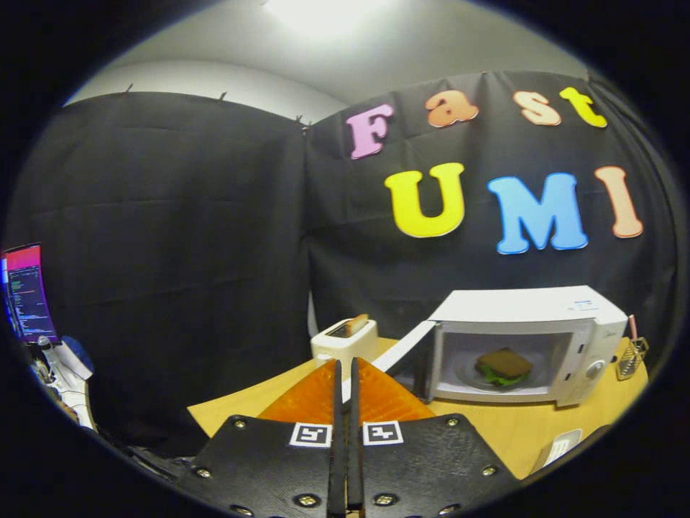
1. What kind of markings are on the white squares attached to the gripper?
They have blocky black-and-white patterns, like fiducial markers.
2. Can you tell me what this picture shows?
A fisheye view from behind a black gripper with orange fingers shows a table with a toaster and an open microwave holding a sandwich, in front of black curtains with colourful letters spelling "Fast UMI".
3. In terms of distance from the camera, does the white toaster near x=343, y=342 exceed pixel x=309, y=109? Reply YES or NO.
NO
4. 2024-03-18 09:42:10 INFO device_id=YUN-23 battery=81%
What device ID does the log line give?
The device ID in the log line is YUN-23.
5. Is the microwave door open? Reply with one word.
Yes
